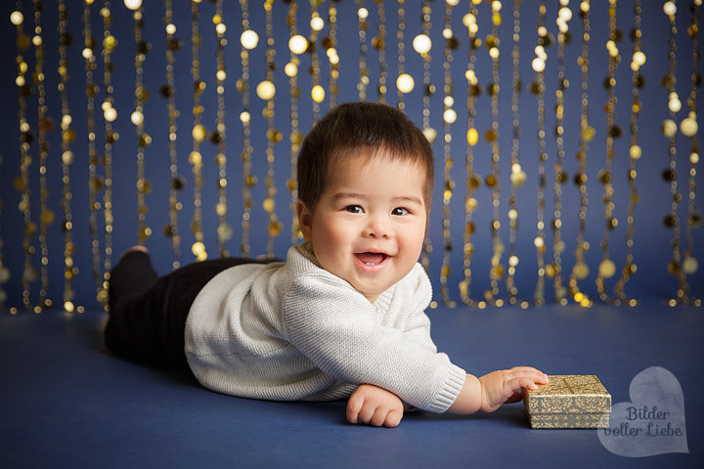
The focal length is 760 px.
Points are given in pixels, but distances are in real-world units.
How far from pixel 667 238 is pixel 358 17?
4.65 feet

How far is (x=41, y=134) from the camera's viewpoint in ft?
8.27

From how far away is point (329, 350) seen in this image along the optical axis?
1215 mm

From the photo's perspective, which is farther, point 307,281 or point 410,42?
point 410,42

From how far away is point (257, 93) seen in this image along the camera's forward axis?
101 inches

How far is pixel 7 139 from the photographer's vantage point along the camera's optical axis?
2654mm

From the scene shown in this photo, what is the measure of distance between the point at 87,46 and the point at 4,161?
55cm

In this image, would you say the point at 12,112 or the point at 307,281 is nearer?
the point at 307,281

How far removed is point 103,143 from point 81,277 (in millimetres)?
487

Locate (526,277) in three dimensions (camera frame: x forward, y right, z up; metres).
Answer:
(2.71, 0.63, -0.15)

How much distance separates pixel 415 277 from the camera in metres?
1.47

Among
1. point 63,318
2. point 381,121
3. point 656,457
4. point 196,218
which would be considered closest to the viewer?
point 656,457

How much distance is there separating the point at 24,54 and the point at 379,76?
1213 mm

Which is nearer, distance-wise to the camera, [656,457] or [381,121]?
[656,457]

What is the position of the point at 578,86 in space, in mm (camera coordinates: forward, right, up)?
(2756, 823, 539)

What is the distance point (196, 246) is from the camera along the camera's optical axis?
97.2 inches

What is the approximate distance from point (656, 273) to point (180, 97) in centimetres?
183

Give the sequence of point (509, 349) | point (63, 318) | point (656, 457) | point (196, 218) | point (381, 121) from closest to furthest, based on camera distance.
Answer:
point (656, 457) < point (381, 121) < point (509, 349) < point (63, 318) < point (196, 218)

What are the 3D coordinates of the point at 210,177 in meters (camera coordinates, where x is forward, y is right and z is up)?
(2.77, -0.52, 0.21)

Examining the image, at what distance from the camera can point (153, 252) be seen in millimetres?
2785

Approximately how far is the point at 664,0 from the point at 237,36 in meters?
1.53

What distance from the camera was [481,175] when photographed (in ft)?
9.06

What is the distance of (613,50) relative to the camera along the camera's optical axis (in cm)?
251
